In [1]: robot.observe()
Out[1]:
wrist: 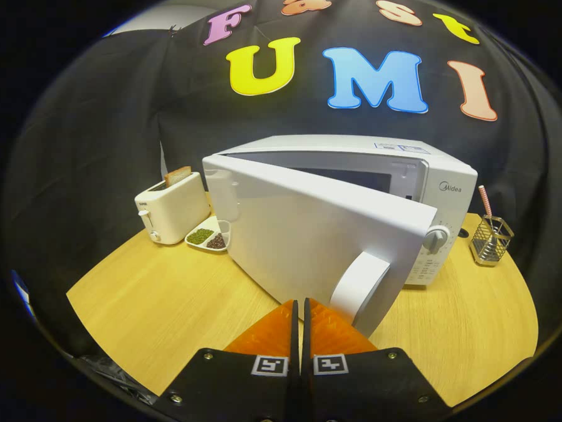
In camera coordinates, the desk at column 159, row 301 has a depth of 33.2 cm.
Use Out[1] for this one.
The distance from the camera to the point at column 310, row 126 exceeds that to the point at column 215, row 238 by 15.1 cm.
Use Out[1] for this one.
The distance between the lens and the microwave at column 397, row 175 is 24.1 cm.
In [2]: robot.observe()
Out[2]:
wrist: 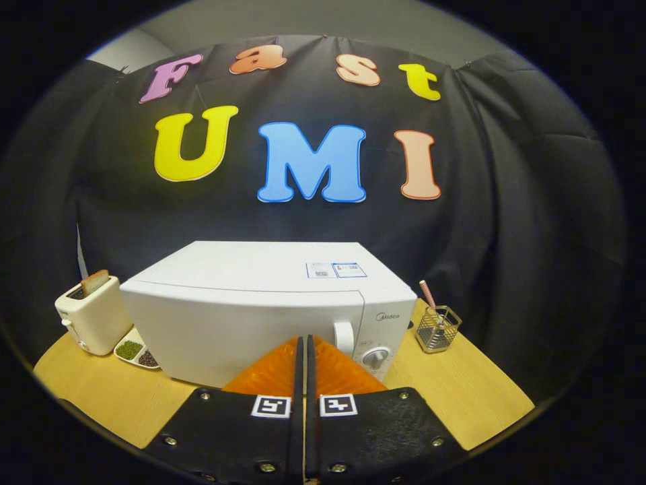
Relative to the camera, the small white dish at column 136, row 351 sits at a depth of 30.2 cm.
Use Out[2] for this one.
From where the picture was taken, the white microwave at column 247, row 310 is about 22.0 cm away.
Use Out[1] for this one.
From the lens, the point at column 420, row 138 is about 52.5 cm away.
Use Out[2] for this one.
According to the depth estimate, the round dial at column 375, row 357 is 26.4 cm from the camera.
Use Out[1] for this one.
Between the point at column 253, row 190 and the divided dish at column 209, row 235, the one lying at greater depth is the divided dish at column 209, row 235.
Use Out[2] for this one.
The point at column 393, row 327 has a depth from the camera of 25.7 cm.
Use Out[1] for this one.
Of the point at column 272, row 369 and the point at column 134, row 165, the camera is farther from the point at column 134, row 165.
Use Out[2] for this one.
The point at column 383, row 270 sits 33.1 cm from the camera.
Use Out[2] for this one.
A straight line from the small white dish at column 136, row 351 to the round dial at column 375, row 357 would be 51.0 cm long.
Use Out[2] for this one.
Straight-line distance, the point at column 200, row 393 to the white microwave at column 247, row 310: 16.4 cm.
